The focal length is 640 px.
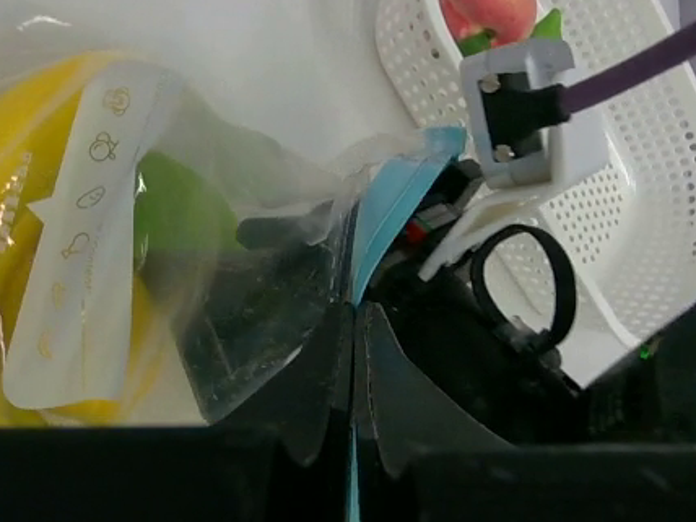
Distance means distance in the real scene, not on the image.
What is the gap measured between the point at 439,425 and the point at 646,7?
52.9 cm

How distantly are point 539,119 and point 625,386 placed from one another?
0.238 feet

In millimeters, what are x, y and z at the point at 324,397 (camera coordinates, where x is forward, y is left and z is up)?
(91, 3, -19)

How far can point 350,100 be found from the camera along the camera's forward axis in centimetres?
42.6

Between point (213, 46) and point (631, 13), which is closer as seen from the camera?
point (213, 46)

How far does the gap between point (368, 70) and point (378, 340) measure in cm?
35.0

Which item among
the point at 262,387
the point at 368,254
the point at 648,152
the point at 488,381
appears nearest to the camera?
the point at 262,387

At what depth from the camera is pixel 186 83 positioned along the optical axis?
35.8 cm

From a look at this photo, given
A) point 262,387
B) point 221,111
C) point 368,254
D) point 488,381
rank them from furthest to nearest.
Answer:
point 221,111 → point 488,381 → point 368,254 → point 262,387

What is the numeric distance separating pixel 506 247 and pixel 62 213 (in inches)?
12.70

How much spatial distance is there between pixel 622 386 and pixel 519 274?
34.1 cm

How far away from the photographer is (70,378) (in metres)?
0.224

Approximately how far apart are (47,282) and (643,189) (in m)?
0.537

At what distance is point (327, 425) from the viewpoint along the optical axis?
0.266ft

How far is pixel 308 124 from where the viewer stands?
405 millimetres

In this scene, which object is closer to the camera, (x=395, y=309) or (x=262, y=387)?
(x=262, y=387)

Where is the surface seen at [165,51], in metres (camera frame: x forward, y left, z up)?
(0.356, 0.104, 0.119)

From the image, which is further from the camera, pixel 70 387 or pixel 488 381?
pixel 70 387

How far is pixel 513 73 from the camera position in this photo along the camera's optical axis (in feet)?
0.559

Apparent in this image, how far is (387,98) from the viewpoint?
0.443 metres

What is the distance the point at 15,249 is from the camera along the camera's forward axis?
0.779ft

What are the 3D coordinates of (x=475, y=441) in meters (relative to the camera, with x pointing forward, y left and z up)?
(0.077, -0.015, -0.022)

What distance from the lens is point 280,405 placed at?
88 millimetres
